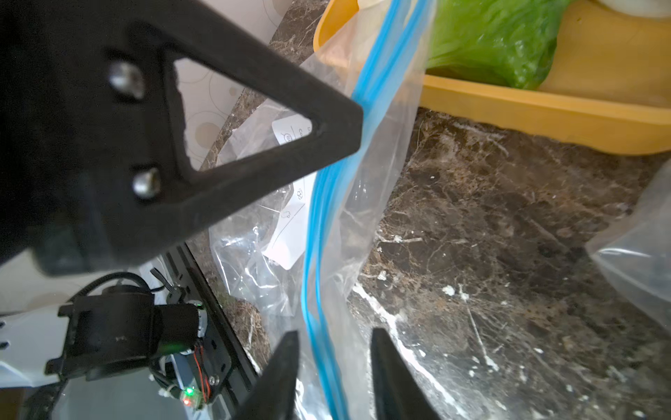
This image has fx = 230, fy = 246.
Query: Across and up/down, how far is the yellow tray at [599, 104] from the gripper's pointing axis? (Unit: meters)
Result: right by 0.153 meters; up by 0.078 meters
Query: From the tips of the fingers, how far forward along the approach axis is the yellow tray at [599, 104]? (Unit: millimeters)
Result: 85 millimeters
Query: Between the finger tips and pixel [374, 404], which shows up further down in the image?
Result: pixel [374, 404]
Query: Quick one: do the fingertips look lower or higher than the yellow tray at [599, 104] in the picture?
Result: lower
